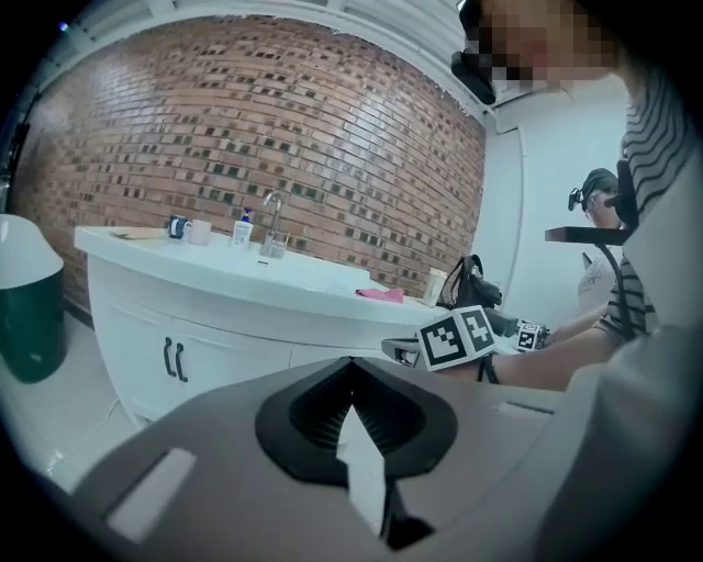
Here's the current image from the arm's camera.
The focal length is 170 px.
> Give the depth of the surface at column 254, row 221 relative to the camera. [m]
Looks like 0.665 metres.
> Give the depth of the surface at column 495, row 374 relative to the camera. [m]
Looks like 0.156 metres.
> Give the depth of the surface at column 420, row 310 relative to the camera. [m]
Looks like 0.416 metres.
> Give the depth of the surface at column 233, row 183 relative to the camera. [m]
Looks like 0.590 metres.
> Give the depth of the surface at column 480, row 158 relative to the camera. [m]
Looks like 1.079 metres.
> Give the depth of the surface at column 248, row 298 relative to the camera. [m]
Looks like 0.272 metres.
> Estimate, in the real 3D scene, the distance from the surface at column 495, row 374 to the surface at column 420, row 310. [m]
approx 0.264 metres
